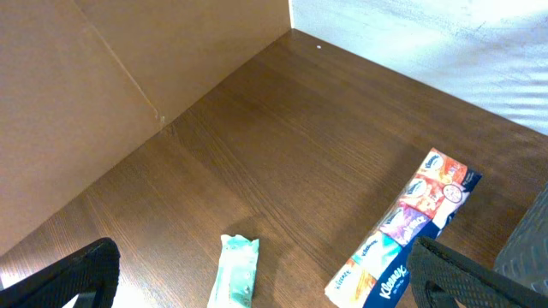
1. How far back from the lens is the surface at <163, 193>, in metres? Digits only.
0.523
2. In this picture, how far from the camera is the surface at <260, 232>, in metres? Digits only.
0.453
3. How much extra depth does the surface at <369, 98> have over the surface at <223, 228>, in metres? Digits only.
0.101
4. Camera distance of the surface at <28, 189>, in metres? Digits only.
0.478
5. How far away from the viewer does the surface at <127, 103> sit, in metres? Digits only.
0.523
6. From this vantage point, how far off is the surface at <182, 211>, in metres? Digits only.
0.496
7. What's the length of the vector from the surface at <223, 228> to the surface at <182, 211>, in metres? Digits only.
0.085
